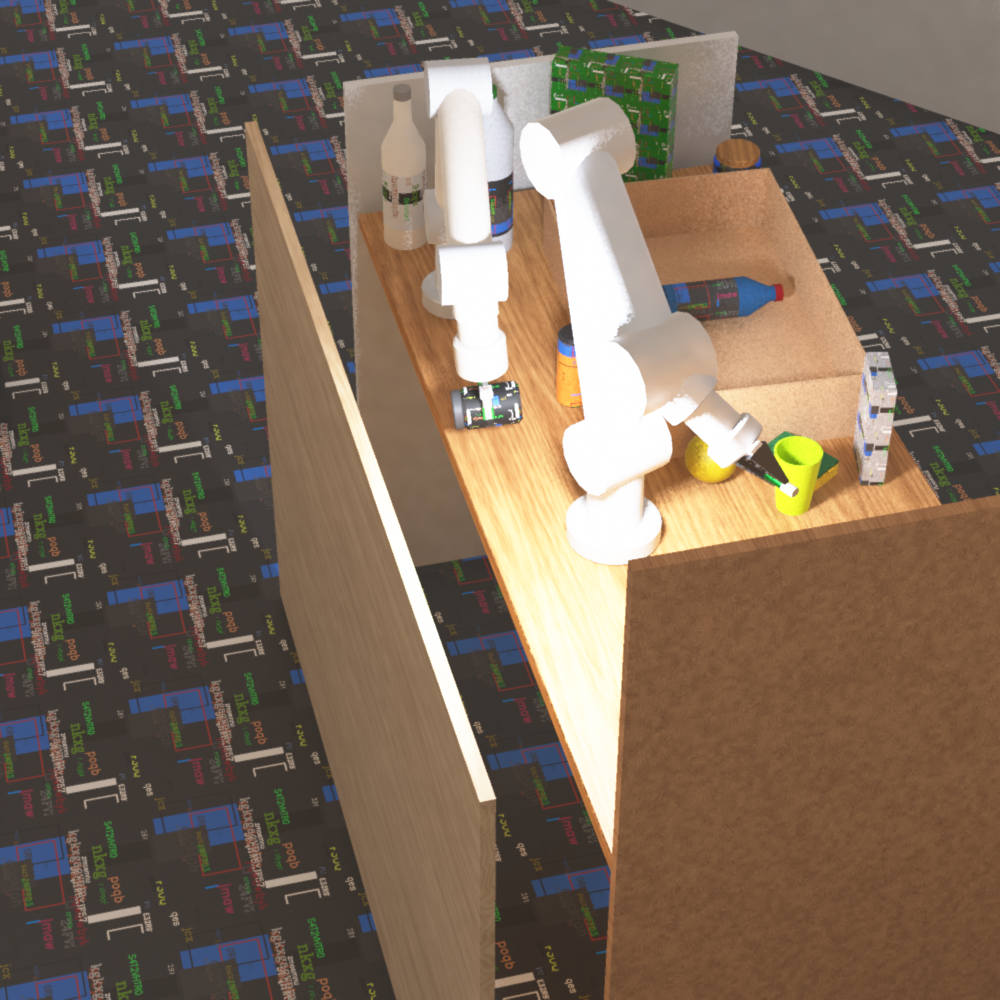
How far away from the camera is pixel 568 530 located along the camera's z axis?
3507 mm

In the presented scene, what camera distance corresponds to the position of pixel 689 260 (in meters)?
4.084

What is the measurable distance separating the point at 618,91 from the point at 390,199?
1.414 feet

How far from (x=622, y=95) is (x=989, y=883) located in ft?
4.963

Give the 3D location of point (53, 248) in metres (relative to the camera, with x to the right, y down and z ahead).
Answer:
(-1.075, -0.605, 5.665)

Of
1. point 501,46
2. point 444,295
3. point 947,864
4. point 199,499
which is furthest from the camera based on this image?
point 501,46

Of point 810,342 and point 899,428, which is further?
point 899,428

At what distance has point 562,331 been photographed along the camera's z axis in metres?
3.704

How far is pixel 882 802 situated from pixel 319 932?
1359 millimetres

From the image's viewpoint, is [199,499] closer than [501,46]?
Yes

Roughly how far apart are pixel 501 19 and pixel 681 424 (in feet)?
10.317

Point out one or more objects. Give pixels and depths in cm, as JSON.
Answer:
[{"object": "bottle", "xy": [721, 297], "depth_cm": 390.5}]

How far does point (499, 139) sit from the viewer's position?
12.947 feet

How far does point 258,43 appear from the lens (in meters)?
6.417

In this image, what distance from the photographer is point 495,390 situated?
11.864 ft

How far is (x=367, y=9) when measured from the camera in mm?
6563

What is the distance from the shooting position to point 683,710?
2838mm

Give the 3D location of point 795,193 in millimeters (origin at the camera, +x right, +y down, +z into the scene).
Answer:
(736, -764, 5865)
